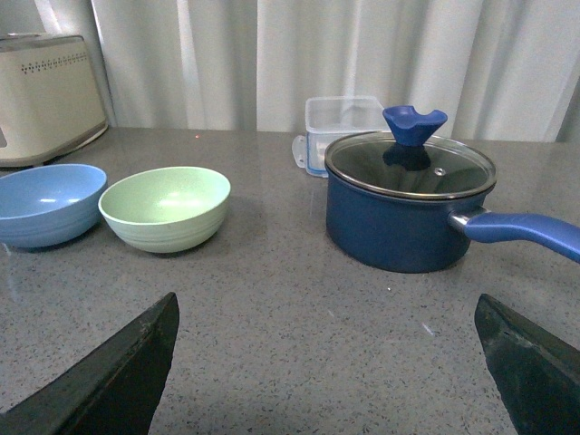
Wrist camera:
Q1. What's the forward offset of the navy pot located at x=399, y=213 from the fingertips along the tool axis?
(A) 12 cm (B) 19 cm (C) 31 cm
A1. (B)

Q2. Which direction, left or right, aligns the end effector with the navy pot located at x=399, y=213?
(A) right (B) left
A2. (A)

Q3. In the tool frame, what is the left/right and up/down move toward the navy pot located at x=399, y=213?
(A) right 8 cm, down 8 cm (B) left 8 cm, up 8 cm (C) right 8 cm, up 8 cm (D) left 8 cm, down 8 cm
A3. (A)

